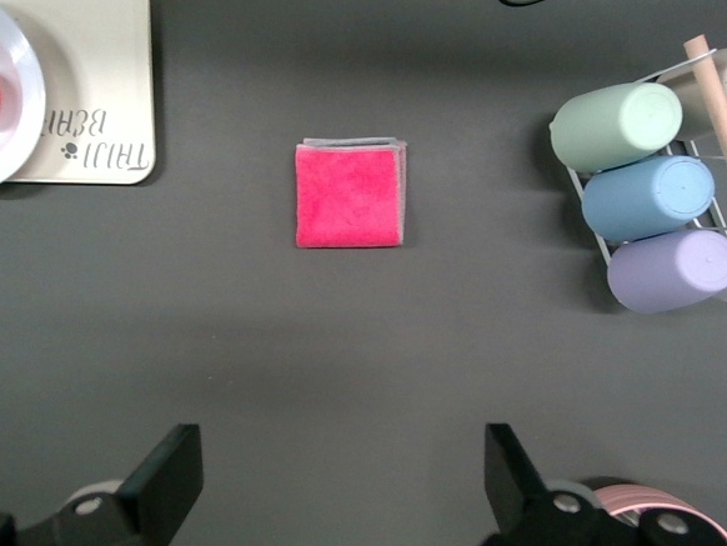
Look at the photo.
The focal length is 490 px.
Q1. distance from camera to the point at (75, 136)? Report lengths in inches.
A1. 22.2 inches

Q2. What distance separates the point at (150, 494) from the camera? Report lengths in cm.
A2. 11.7 centimeters

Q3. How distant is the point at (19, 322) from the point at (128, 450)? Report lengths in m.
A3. 0.210 meters

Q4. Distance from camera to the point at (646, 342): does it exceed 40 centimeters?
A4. Yes

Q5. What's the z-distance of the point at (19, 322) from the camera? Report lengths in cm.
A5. 60.3 centimeters

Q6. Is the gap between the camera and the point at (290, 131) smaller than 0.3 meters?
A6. No

